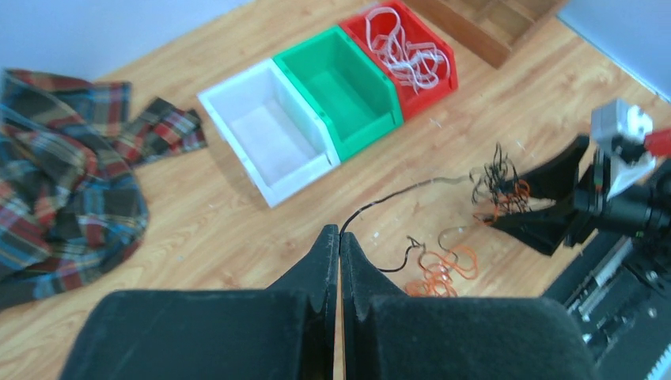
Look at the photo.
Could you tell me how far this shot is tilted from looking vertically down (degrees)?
22

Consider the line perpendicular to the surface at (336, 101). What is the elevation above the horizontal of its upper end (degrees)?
89

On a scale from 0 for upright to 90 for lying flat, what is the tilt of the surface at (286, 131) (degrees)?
87

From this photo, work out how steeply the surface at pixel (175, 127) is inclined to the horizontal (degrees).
5

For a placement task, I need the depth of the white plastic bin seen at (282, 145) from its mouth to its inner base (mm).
76

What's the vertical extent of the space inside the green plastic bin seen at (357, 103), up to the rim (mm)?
76

